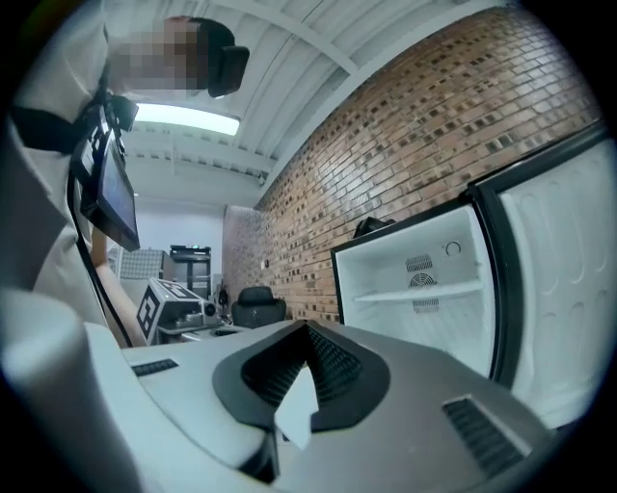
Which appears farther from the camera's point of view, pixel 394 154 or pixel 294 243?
pixel 294 243

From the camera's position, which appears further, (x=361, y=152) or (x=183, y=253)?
(x=183, y=253)

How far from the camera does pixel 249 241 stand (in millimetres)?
2491

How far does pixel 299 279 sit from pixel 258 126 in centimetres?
176.7

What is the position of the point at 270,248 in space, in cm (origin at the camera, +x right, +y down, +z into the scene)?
(-46.2, 3.9, 173.2)

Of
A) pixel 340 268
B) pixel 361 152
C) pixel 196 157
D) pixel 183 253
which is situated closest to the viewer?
pixel 340 268

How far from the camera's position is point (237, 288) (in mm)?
3209

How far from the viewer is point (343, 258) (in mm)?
467

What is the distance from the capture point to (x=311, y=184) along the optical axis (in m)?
1.15

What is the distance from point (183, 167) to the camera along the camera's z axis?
4.989 ft

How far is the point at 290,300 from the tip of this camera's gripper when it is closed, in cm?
131.4

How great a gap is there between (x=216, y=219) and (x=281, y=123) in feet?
16.55

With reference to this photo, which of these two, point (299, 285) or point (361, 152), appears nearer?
point (361, 152)

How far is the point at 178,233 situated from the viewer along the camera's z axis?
14.262 ft

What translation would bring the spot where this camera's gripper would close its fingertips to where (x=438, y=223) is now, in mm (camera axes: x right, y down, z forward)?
(285, -100, 142)

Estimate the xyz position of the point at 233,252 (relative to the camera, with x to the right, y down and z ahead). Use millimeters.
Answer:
(-2010, 190, 3661)

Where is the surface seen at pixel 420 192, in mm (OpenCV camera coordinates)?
(494, -236, 523)

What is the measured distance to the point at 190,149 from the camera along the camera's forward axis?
1.27m

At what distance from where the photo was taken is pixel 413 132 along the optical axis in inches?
20.33

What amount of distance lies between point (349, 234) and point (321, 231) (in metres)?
0.25

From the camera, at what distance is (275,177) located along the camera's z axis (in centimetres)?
173.9

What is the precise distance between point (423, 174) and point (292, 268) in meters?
1.17

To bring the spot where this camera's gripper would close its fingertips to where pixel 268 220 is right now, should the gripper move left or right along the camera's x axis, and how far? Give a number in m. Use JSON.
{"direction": "left", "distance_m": 0.509}

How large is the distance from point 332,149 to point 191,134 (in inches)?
68.52

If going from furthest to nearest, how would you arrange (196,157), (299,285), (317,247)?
(196,157)
(299,285)
(317,247)

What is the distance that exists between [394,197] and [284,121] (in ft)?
5.10

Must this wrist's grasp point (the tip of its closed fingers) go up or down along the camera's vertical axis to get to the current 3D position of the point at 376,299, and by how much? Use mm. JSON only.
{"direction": "down", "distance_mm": 101}
